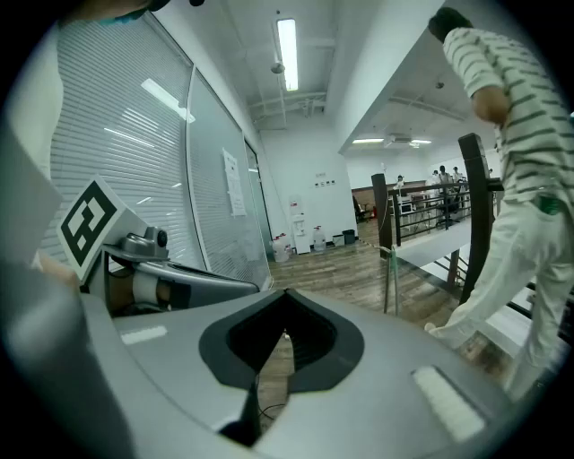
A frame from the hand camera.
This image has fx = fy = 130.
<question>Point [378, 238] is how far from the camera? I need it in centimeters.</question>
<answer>289.6 centimeters</answer>
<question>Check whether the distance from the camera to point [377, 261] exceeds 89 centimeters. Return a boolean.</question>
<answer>true</answer>
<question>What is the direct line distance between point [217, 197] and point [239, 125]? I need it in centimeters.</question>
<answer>146.4 centimeters</answer>
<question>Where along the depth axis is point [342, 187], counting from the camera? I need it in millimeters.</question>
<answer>3064 millimeters</answer>
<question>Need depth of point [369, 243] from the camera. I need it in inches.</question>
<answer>106.7 inches</answer>
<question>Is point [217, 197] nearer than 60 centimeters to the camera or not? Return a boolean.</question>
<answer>false</answer>
